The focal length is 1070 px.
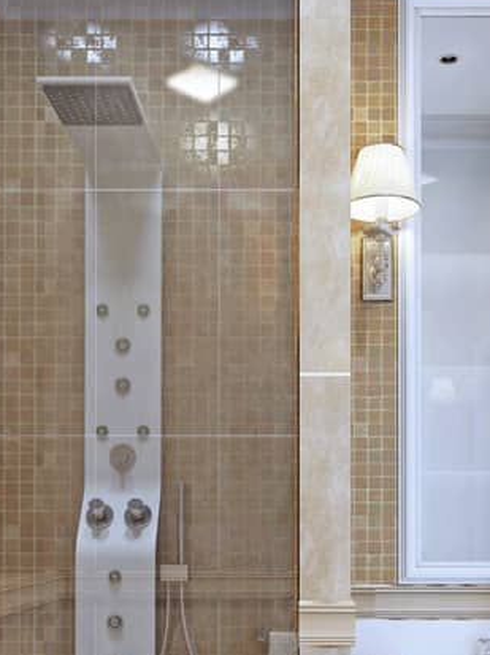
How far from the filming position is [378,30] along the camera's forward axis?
273 centimetres

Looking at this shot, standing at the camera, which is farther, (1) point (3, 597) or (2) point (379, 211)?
(2) point (379, 211)

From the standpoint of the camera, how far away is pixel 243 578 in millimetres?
1949

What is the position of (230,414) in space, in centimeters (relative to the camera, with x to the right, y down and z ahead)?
(-3, 16, 200)

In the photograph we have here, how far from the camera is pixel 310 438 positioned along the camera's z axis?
197cm

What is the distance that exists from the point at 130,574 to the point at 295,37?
1.04 m

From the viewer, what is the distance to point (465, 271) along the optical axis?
263 cm

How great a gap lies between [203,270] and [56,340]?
302 millimetres

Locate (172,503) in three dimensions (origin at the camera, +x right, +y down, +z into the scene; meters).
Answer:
(-0.14, 0.33, 1.97)

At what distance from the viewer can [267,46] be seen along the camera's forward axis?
6.86 ft

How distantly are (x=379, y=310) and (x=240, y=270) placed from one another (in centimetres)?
68

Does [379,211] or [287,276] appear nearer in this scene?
[287,276]

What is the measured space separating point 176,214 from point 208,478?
0.49m

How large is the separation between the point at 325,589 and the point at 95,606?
426 mm

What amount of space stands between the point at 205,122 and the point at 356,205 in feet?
2.20

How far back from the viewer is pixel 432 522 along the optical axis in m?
2.53

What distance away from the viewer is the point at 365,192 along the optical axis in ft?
8.60

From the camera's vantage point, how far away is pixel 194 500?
6.46 feet

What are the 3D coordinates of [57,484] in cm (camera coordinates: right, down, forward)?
(-35, 29, 198)

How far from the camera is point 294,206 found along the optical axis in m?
2.05

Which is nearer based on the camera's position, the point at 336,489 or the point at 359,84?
the point at 336,489
